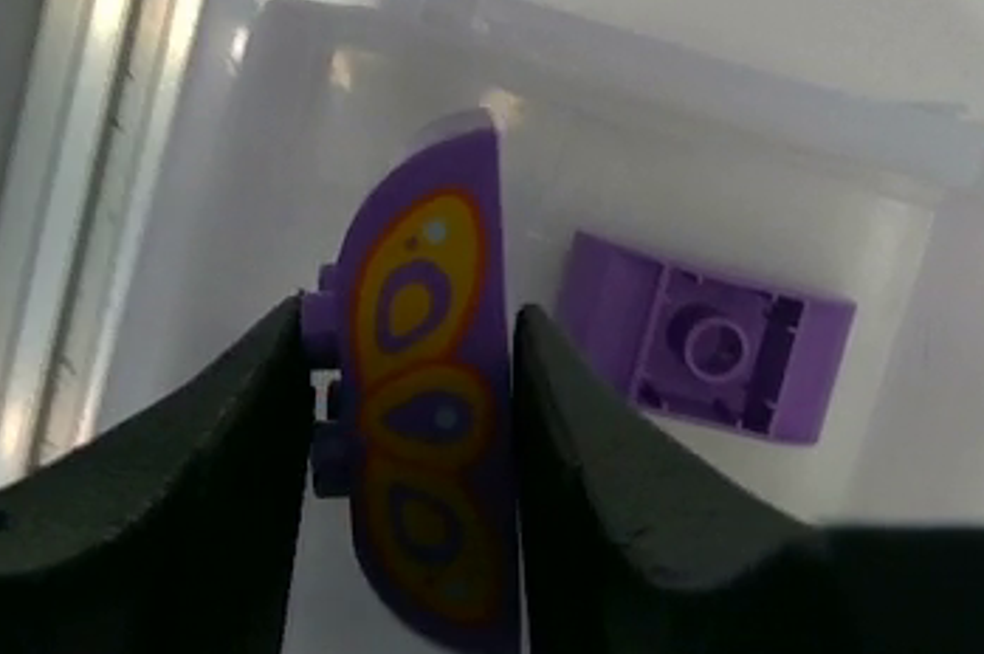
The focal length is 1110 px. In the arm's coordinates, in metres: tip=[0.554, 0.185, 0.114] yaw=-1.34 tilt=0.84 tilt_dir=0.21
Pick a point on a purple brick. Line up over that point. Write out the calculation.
Purple brick: at (711, 345)
Going straight down, the gripper lands at: (409, 321)
Error right in the picture ~ 0.062 m
Error up in the picture ~ -0.018 m
Picture right, in the arm's axes = (cos(yaw), sin(yaw)) = (cos(-1.34), sin(-1.34)) = (0.229, -0.973)
Picture up, in the arm's axes = (-sin(yaw), cos(yaw)) = (0.973, 0.229)
Move = error right * picture right + error up * picture up = 0.062 * (0.229, -0.973) + (-0.018) * (0.973, 0.229) = (-0.003, -0.064) m
Goal = tip + move = (0.554, 0.185) + (-0.003, -0.064) = (0.551, 0.121) m
Length of the move = sqrt((-0.003)**2 + (-0.064)**2) = 0.064 m
Lined up before the move (within 0.02 m)? 0.064 >= 0.02, so no
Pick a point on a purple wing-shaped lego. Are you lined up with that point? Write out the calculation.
Purple wing-shaped lego: at (435, 381)
Going straight down, the gripper lands at: (409, 321)
Error right in the picture ~ 0.004 m
Error up in the picture ~ -0.002 m
Picture right, in the arm's axes = (cos(yaw), sin(yaw)) = (cos(-1.34), sin(-1.34)) = (0.229, -0.973)
Picture up, in the arm's axes = (-sin(yaw), cos(yaw)) = (0.973, 0.229)
Move = error right * picture right + error up * picture up = 0.004 * (0.229, -0.973) + (-0.002) * (0.973, 0.229) = (-0.001, -0.004) m
Goal = tip + move = (0.554, 0.185) + (-0.001, -0.004) = (0.553, 0.181) m
Length of the move = sqrt((-0.001)**2 + (-0.004)**2) = 0.004 m
Lined up (within 0.02 m)? 0.004 < 0.02, so yes
